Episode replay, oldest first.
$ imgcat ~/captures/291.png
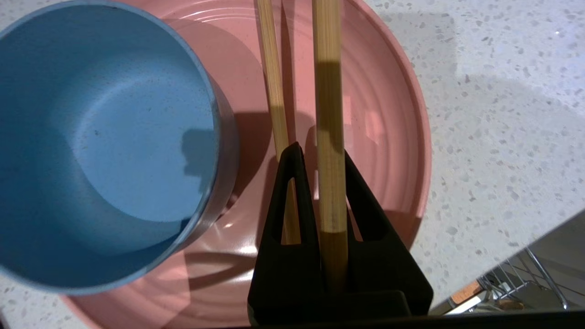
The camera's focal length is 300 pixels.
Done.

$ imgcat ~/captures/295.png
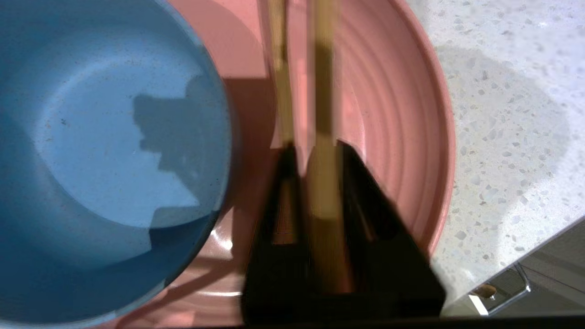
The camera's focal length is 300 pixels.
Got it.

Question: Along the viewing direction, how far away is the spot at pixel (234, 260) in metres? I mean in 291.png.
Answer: 0.16 meters

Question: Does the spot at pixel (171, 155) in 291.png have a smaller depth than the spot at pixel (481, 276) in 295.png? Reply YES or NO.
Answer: NO

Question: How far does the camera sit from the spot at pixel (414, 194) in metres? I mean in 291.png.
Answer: 0.13 meters

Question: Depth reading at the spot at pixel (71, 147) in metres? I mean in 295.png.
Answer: 0.15 meters

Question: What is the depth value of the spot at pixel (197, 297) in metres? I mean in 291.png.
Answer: 0.16 meters

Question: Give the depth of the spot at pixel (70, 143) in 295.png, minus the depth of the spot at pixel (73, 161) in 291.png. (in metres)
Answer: -0.02 meters

